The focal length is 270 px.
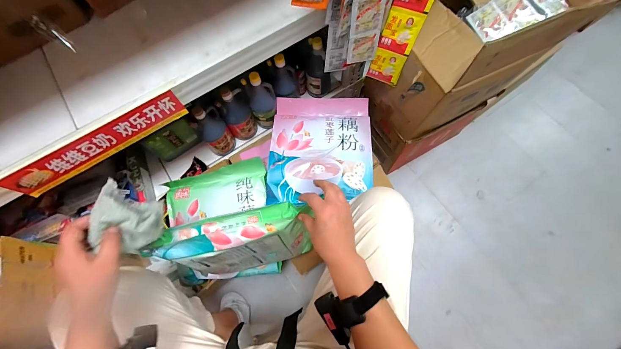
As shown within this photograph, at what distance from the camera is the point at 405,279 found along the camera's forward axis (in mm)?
509

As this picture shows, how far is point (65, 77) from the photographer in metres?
0.543

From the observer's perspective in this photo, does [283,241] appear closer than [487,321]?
Yes

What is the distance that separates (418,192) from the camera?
3.177ft

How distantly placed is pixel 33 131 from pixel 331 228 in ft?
1.935

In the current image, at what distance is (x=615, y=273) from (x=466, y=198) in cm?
46.3

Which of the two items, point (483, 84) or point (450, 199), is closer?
point (483, 84)

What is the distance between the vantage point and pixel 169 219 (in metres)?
0.751

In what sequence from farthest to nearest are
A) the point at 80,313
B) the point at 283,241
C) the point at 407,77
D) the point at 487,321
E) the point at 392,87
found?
the point at 487,321, the point at 392,87, the point at 407,77, the point at 283,241, the point at 80,313

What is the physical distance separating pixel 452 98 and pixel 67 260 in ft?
2.330

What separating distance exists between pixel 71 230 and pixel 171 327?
249 mm

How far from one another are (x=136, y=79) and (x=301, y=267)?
1.966 feet

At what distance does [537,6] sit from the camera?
1.944 ft

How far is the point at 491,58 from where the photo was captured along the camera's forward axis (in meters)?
0.495

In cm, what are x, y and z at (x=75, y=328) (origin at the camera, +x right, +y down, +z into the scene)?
(-28.0, 18.4, 32.5)

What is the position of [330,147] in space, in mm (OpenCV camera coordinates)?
(55, -73, 741)

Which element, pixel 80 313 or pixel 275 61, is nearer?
pixel 80 313

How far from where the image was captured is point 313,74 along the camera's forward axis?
32.56 inches

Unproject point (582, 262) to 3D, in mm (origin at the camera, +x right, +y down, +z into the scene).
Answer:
(859, 279, 863)

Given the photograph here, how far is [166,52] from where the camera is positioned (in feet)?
1.840

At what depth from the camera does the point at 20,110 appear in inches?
21.37

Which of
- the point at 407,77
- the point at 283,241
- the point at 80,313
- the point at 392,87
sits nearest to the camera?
the point at 80,313

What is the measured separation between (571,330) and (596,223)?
0.352 meters
